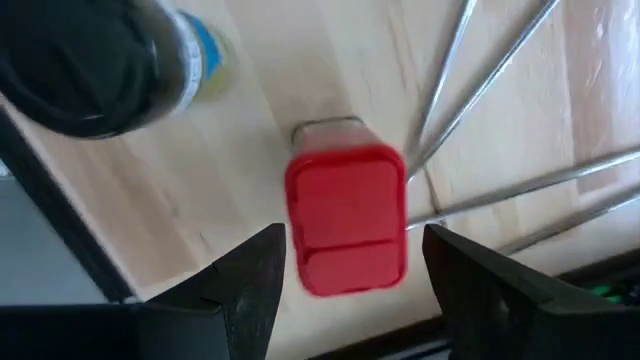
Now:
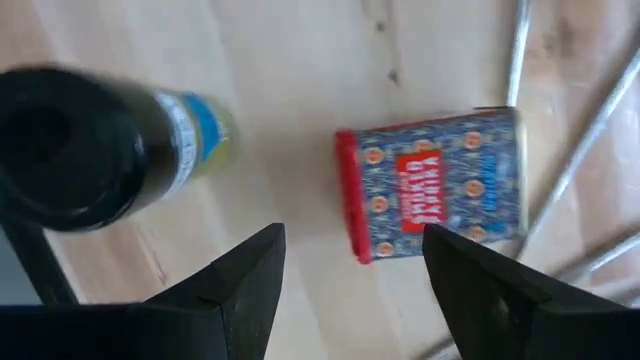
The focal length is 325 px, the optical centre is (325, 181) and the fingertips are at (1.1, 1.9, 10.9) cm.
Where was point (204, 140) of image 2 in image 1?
[207, 59]
